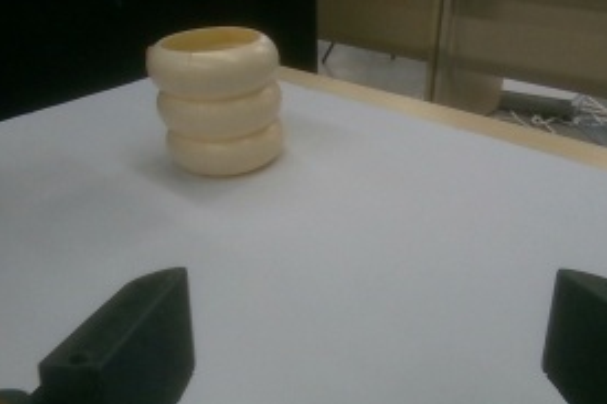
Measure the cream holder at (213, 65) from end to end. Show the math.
Real size ≈ 9.6 cm
Endpoints: (158, 106), (279, 97)
Apparent size = √((279 - 158)² + (106 - 97)²) = 121 px
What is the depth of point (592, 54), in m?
1.40
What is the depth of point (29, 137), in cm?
47.3
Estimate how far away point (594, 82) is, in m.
1.43
